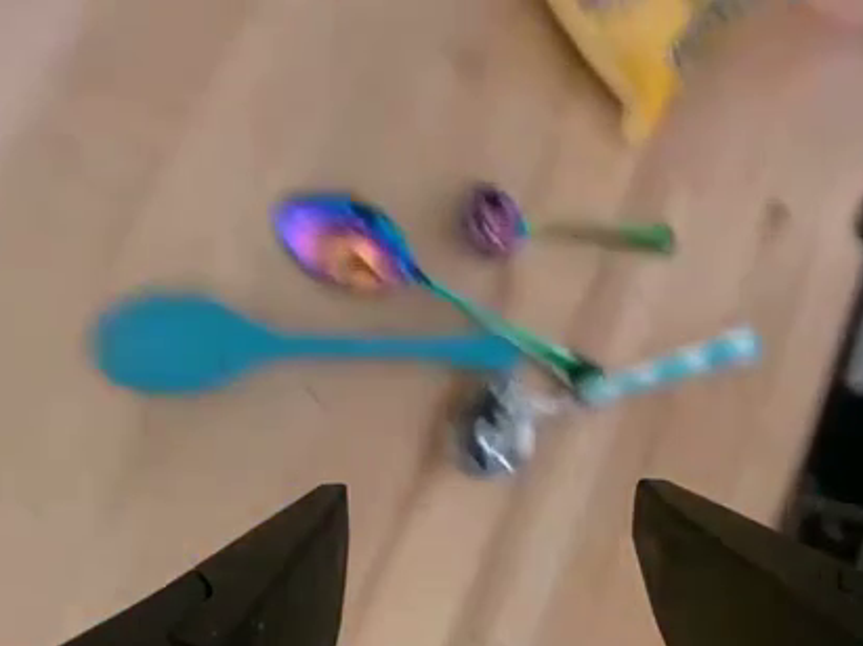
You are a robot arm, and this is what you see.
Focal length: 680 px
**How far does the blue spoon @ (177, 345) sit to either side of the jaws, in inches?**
Left by 3.9 in.

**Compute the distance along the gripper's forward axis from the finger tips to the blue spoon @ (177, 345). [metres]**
~0.135 m.

